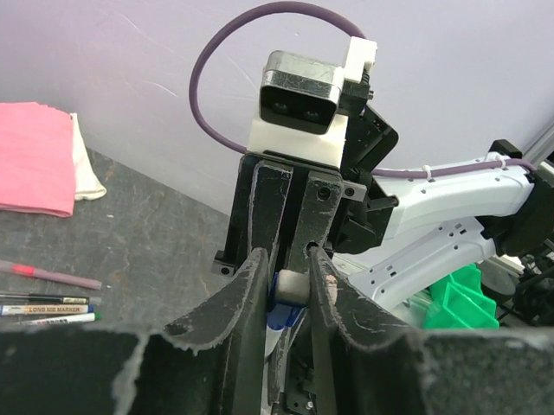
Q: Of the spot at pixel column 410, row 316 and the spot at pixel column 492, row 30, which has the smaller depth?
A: spot at pixel column 492, row 30
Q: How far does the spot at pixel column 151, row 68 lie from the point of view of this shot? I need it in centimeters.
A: 68.0
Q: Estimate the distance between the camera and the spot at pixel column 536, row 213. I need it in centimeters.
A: 40.8
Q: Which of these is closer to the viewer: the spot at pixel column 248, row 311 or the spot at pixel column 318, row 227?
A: spot at pixel column 248, row 311
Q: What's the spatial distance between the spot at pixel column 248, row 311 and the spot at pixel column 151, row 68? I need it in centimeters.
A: 69.0
